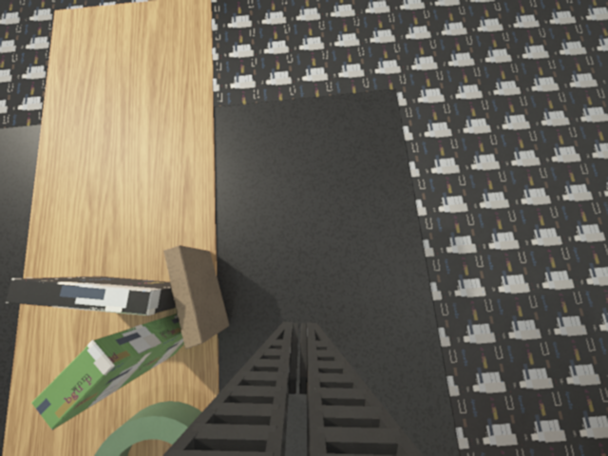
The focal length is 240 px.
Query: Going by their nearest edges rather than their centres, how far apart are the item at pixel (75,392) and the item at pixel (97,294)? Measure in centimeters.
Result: 0.6
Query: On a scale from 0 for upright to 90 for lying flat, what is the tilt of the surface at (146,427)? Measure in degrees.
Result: 90
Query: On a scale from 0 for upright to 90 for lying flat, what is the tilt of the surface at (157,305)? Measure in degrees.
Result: 0
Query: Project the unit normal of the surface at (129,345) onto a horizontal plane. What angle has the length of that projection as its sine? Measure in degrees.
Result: 90
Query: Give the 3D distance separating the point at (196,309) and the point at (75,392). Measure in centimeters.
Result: 7.4
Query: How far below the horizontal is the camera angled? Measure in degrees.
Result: 80
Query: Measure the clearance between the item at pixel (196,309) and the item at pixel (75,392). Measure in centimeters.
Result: 0.8
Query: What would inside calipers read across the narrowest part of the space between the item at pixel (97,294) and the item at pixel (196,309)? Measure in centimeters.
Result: 0.4
